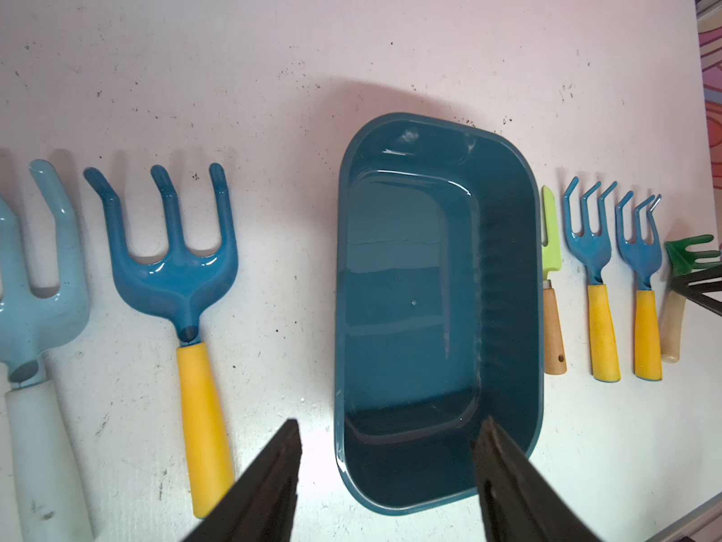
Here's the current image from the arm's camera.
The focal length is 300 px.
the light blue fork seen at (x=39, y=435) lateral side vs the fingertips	Left.
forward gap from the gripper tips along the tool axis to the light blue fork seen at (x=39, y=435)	0.047m.
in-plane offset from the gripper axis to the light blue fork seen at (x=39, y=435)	0.191m to the left, then 0.064m down.
